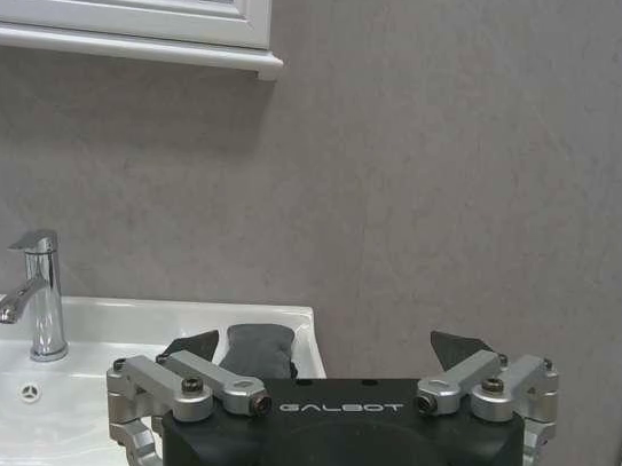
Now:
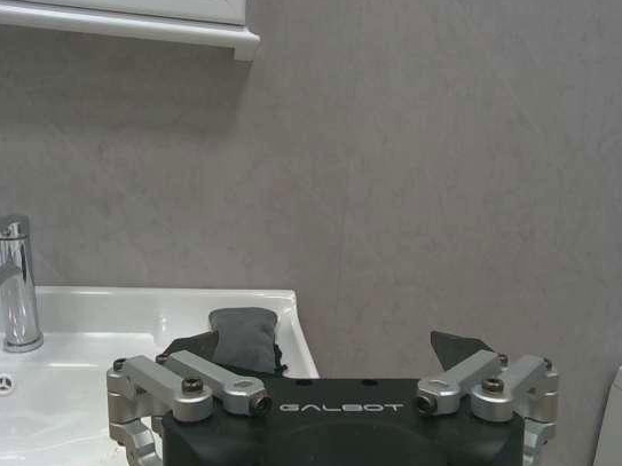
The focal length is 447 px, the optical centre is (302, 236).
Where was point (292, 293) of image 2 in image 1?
[310, 310]
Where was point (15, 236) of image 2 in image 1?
[44, 251]
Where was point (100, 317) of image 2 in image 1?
[122, 329]
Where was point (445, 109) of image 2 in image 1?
[467, 130]
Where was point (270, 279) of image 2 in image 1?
[288, 296]
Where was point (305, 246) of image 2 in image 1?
[323, 264]
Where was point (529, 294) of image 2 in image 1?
[550, 317]
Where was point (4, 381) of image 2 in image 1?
[30, 390]
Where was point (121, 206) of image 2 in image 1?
[145, 221]
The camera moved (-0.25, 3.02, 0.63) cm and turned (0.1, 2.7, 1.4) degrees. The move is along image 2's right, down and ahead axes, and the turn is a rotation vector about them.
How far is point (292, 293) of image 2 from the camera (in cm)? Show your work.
In image 1: (310, 310)
Lens distortion: small
With the camera's turn undone = (310, 310) rotated by (-0.1, -2.7, -1.4) degrees = (291, 311)
Disparity in y = 311 - 293 = 18 px
Pixels from centre = 311 - 236 = 75 px
Depth = (focal length * move down - pixels from centre * move ahead) / disparity = (447 * 3.02 - 75 * 0.63) / 18 = (1349.94 - 47.25) / 18 = 1302.69 / 18 = 72.4 cm
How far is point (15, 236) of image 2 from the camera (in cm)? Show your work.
In image 1: (44, 251)
Lens distortion: small
With the camera's turn undone = (44, 251) rotated by (-0.1, -2.7, -1.4) degrees = (16, 259)
Disparity in y = 259 - 236 = 23 px
Pixels from centre = 259 - 236 = 23 px
Depth = (focal length * move down - pixels from centre * move ahead) / disparity = (447 * 3.02 - 23 * 0.63) / 23 = (1349.94 - 14.49) / 23 = 1335.45 / 23 = 58.1 cm
